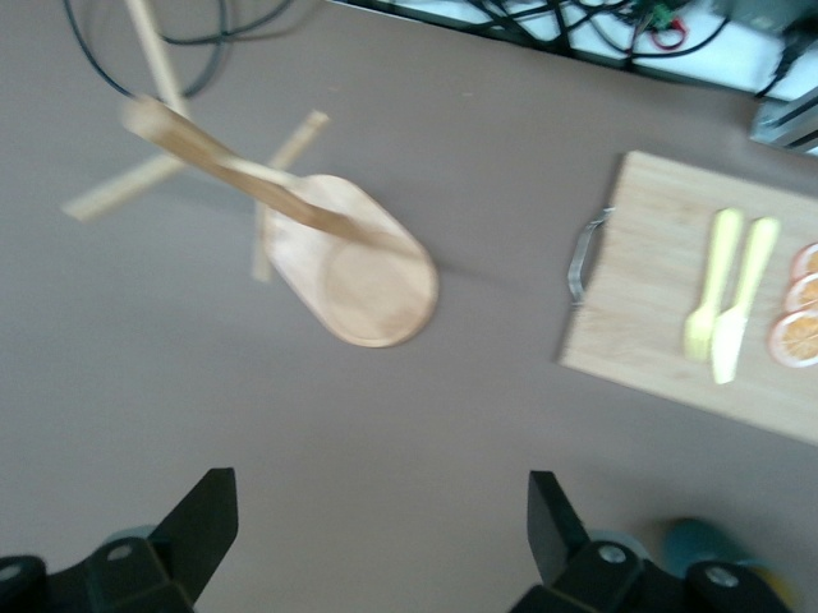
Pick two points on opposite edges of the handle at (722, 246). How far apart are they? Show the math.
Real size ~ 10.2 cm
Edge pixels: (711, 306), (730, 208)
Size in pixels = sqrt((730 - 711)**2 + (306 - 208)**2) = 100 px
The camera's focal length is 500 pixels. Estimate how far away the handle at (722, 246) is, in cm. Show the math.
Distance from the camera = focal length * real size / size in pixels = 500 * 10.2 / 100 = 51.0 cm
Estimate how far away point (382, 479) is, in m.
0.563
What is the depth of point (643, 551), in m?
0.533
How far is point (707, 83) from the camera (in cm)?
53.0
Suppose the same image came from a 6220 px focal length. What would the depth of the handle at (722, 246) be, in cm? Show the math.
Distance from the camera = focal length * real size / size in pixels = 6220 * 10.2 / 100 = 634.4 cm
